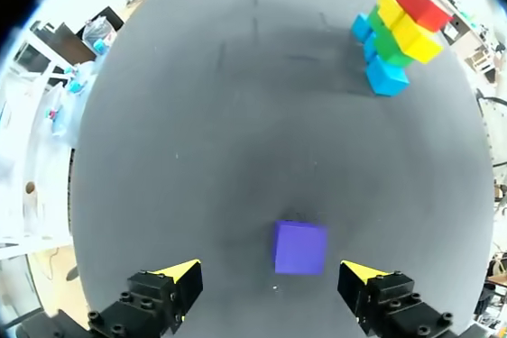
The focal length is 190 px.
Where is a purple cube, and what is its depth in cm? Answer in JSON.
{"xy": [299, 247], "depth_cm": 11.1}
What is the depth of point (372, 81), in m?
0.147
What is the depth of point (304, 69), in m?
0.148
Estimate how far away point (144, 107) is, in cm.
13.8
